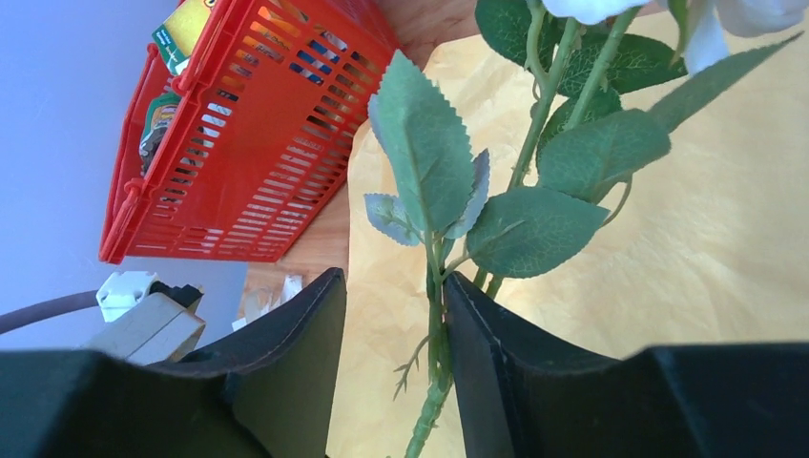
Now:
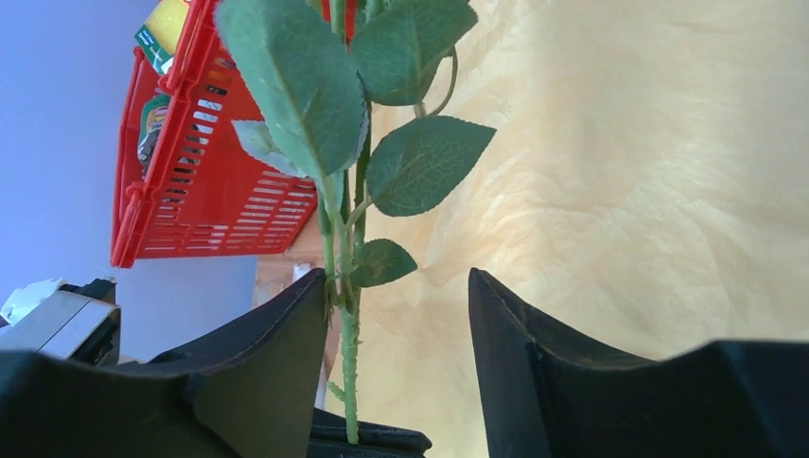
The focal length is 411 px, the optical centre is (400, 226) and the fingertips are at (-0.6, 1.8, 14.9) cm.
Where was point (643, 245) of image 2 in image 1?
[643, 292]
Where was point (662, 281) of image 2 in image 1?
[660, 330]
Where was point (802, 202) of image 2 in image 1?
[806, 265]
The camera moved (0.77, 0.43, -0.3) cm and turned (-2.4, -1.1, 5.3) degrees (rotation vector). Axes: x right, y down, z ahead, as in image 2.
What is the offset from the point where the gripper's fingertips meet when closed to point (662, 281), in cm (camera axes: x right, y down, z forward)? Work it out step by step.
In image 1: (660, 330)
Lens distortion: small
Corrected for the turn = (660, 330) rotated by (2.4, 1.1, -5.3) degrees = (677, 288)
Disparity in x = 677 - 662 = 15 px
Pixels from centre = 677 - 400 = 277 px
Depth = (focal length × move right - pixels from centre × move ahead) / disparity = (411 × 0.77 - 277 × (-0.3)) / 15 = (316.47 - (-83.1)) / 15 = 399.57 / 15 = 26.6 cm
Right of the camera ≈ 17.2 cm
Down from the camera ≈ 3.6 cm
From the fingertips = (right, down, depth) - fingertips = (17.2, 3.6, 26.6) - (-0.6, 1.8, 14.9) = (17.8, 1.8, 11.7) cm
Would closing now pinch that exact spot? no
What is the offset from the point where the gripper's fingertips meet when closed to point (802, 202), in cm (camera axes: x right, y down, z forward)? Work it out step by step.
In image 1: (806, 265)
Lens distortion: small
Corrected for the turn = (806, 265) rotated by (2.4, 1.1, -5.3) degrees = (823, 210)
Disparity in x = 823 - 802 = 21 px
Pixels from centre = 823 - 400 = 423 px
Depth = (focal length × move right - pixels from centre × move ahead) / disparity = (411 × 0.77 - 423 × (-0.3)) / 21 = (316.47 - (-126.9)) / 21 = 443.37 / 21 = 21.1 cm
Right of the camera ≈ 20.9 cm
Down from the camera ≈ -1.3 cm
From the fingertips = (right, down, depth) - fingertips = (20.9, -1.3, 21.1) - (-0.6, 1.8, 14.9) = (21.5, -3.1, 6.2) cm
Would closing now pinch that exact spot? no
